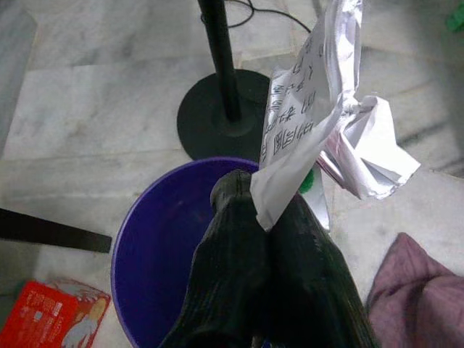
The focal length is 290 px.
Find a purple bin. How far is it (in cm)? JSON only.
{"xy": [156, 238], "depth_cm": 43.7}
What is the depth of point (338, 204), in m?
0.629
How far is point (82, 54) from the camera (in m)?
0.849
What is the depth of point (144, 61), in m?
0.820
